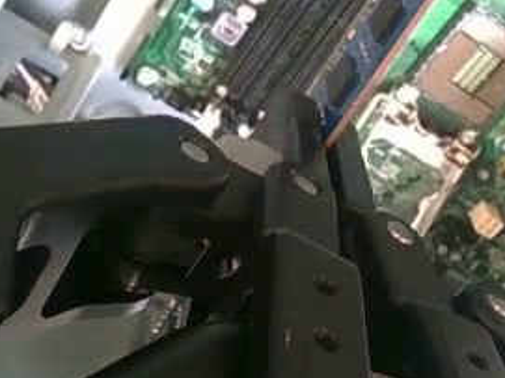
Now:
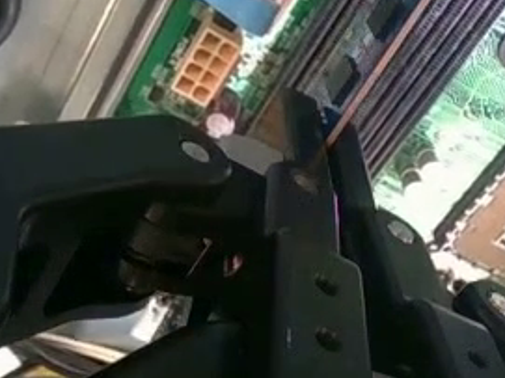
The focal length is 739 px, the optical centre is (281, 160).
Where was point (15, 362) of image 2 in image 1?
hidden
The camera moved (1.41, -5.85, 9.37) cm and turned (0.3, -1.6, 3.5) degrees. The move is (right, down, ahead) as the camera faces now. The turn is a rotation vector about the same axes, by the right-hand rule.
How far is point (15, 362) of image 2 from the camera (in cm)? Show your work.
Same point in image 1: hidden, so can't triangulate
Depth ≈ 22.5 cm
